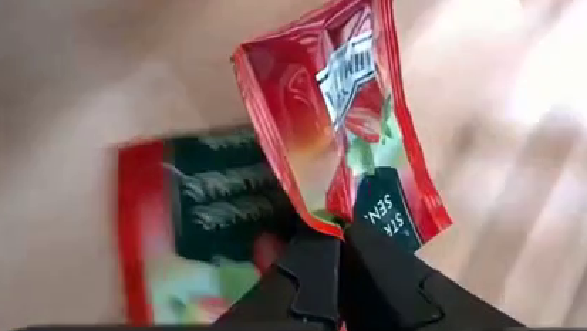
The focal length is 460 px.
Tell me how far into the scene pixel <425, 272> sits, measured from the camera.
A) 7.4 centimetres B) 14.1 centimetres C) 2.0 centimetres D) 3.9 centimetres
A)
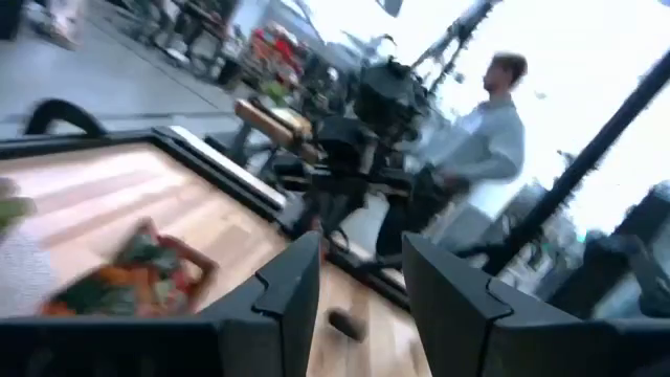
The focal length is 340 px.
Tell me how far into the scene pixel <37, 293> sits, measured from the camera.
A) 60.9 centimetres B) 42.6 centimetres C) 20.8 centimetres D) 29.7 centimetres
D)
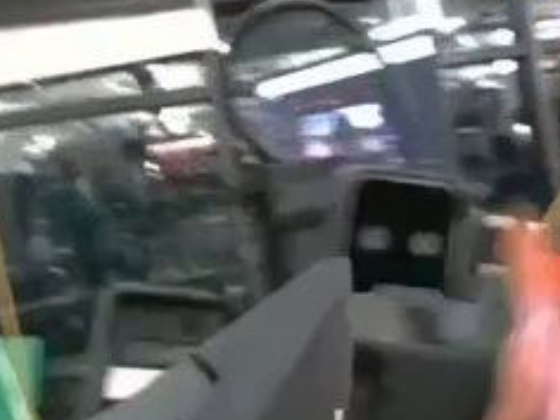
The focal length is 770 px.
Tell me how far into the scene pixel <29, 404> sits, measured from the camera.
A) 203.7 centimetres B) 324.3 centimetres C) 516.3 centimetres
B)
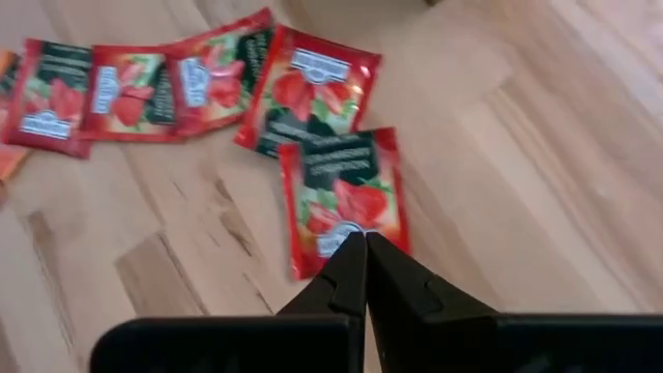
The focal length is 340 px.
Tell me how far into the scene pixel <468, 278> sits, measured from the camera.
A) 34.0 centimetres B) 17.0 centimetres
B)
